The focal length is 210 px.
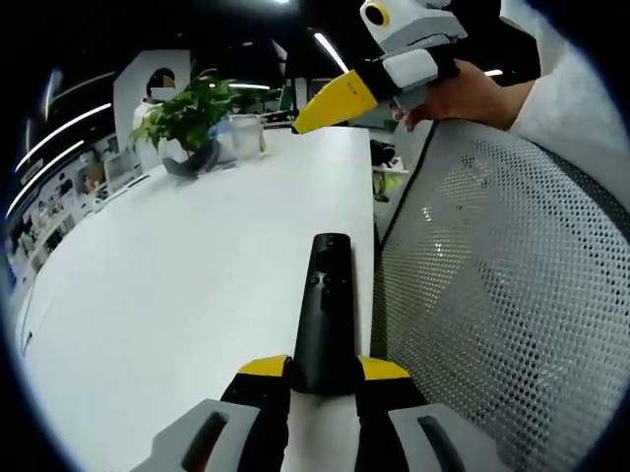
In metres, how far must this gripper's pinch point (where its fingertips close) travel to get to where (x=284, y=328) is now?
0.034

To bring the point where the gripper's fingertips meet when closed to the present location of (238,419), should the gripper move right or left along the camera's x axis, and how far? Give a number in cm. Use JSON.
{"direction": "left", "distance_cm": 2.6}

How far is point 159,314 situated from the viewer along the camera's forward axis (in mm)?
144

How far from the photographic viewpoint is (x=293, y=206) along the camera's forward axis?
29.0 centimetres

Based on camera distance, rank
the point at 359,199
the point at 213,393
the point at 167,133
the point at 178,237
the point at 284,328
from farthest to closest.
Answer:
1. the point at 167,133
2. the point at 359,199
3. the point at 178,237
4. the point at 284,328
5. the point at 213,393

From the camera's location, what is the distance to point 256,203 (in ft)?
1.005

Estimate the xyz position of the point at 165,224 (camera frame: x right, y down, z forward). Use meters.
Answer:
(-0.268, -0.046, 0.272)

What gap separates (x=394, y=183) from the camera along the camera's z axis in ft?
3.267

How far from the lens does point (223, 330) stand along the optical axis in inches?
5.49

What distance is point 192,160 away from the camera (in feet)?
1.533

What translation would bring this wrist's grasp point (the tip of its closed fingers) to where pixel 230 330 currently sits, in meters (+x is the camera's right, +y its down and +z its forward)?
(-0.070, 0.010, 0.016)

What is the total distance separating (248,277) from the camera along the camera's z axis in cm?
18.5

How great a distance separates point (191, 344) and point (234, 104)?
2.171 ft

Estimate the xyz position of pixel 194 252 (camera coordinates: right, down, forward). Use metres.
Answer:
(-0.157, 0.000, 0.215)

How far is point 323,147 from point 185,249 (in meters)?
0.563

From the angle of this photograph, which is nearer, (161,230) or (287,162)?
(161,230)

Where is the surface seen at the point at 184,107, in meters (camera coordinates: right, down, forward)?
(-0.386, -0.395, 0.366)

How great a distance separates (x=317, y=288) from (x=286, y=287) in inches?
1.66

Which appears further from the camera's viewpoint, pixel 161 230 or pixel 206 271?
pixel 161 230

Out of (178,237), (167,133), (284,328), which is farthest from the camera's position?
(167,133)

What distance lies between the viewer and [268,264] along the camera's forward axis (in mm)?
198

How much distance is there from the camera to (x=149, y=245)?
22.9cm

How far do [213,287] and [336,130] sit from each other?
3.830 feet

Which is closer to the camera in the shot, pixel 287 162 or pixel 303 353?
pixel 303 353

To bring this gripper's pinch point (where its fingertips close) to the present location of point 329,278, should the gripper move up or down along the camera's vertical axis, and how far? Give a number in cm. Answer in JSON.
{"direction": "up", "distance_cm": 3.1}

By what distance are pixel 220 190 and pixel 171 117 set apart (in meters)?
0.348

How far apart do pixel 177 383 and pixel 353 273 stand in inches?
6.89
